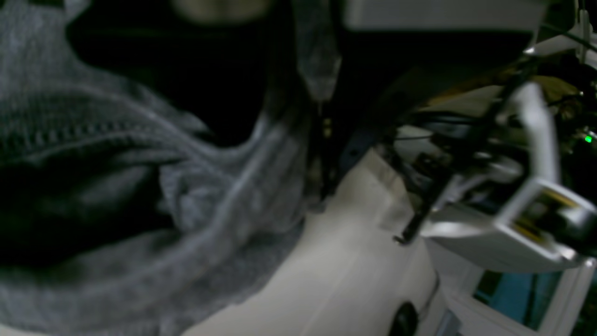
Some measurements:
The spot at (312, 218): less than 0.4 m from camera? yes
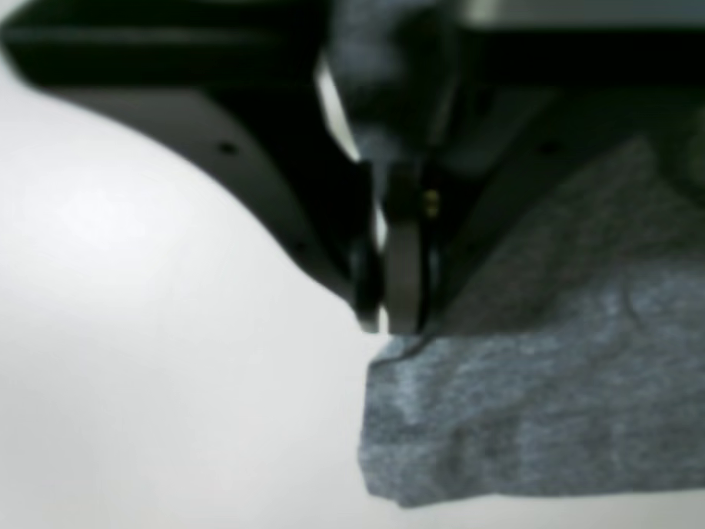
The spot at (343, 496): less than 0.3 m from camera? yes
